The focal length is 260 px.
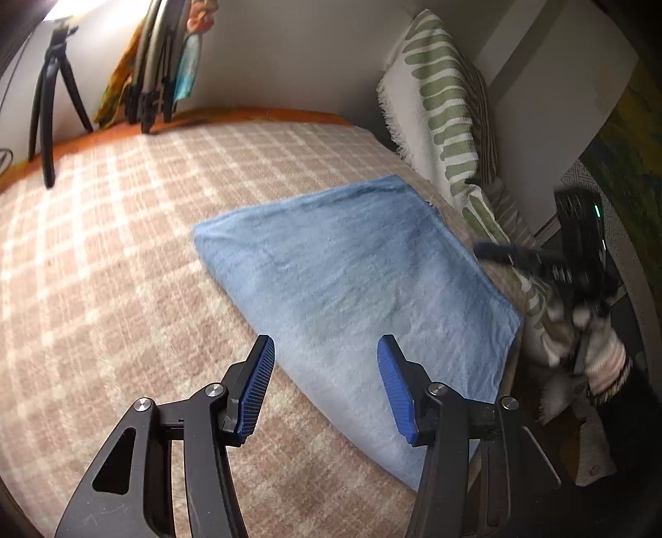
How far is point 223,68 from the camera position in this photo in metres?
0.301

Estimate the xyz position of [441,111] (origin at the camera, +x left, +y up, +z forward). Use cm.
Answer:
(-27.1, 38.1, 47.1)

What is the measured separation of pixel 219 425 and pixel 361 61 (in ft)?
2.221

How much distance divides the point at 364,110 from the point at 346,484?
0.773 metres

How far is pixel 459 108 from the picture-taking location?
0.442m

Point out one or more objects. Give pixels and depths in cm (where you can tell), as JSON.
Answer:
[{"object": "green-and-white patterned throw", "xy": [446, 108], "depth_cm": 45.9}, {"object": "checked bed cover", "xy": [124, 257], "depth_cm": 18.4}, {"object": "light blue pants", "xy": [355, 286]}]

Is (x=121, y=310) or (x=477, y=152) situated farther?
(x=477, y=152)

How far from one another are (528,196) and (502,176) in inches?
6.34

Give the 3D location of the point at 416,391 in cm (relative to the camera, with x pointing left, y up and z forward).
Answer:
(-2.9, -3.8, 7.3)

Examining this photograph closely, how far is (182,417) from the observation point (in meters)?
0.062

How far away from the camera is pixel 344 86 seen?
1.617 feet

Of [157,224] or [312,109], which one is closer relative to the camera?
[157,224]

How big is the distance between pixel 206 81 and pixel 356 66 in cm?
35.1

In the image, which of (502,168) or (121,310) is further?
(502,168)

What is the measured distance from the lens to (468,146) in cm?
46.6

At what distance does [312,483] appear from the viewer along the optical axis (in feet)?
0.454

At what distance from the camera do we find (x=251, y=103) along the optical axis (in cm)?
40.6

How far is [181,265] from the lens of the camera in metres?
0.202
